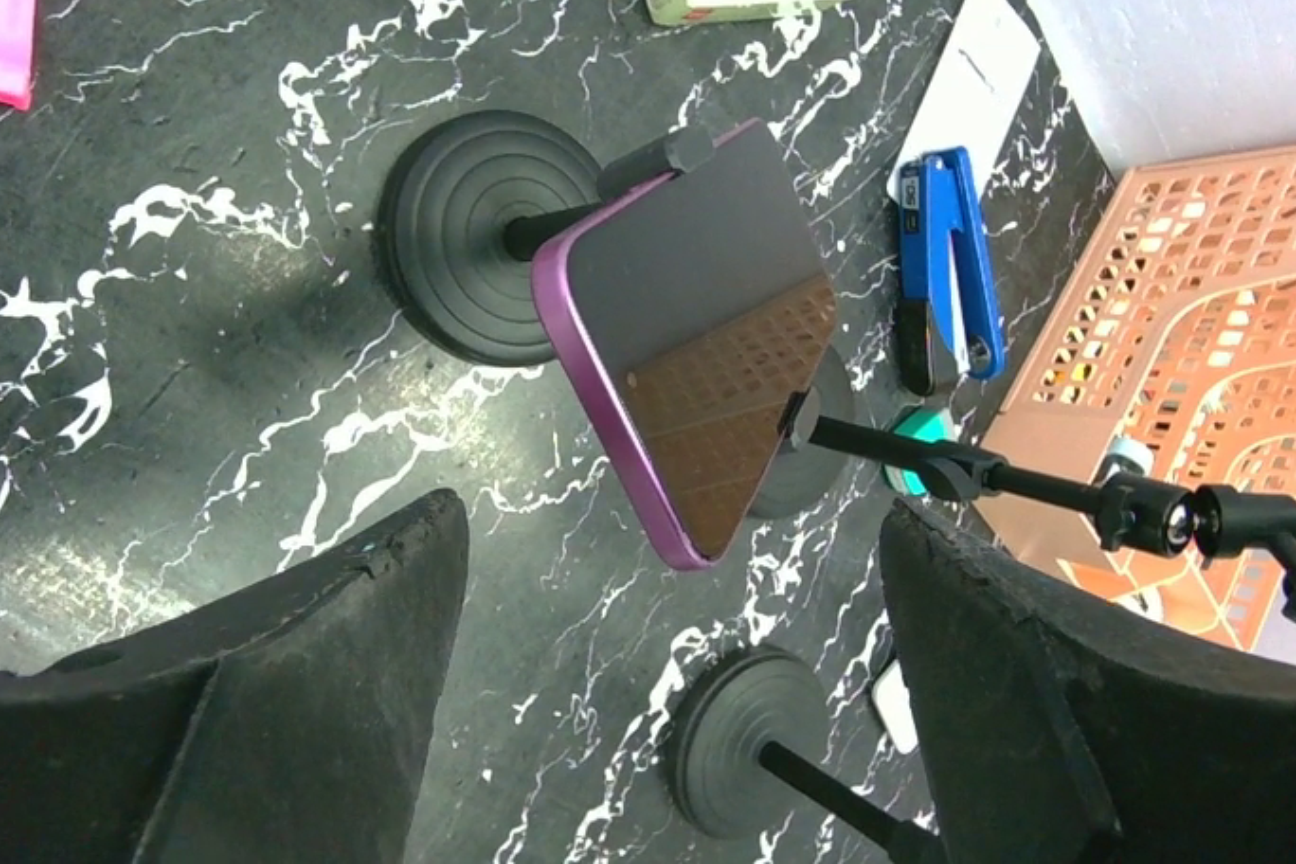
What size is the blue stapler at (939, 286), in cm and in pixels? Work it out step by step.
Real size ≈ 14.1 cm
Edge pixels: (917, 159), (956, 383)
Size in the image = √((956 − 917)² + (383 − 159)²) = 227 px
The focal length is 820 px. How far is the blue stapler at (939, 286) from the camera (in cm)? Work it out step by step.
Distance from the camera = focal length × real size / size in the image = 820 × 14.1 / 227 = 50.9 cm
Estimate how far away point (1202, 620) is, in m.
0.651
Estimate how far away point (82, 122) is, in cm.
28.0
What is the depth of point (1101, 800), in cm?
7.0
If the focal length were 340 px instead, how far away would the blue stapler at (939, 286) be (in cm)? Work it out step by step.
Distance from the camera = focal length × real size / size in the image = 340 × 14.1 / 227 = 21.1 cm
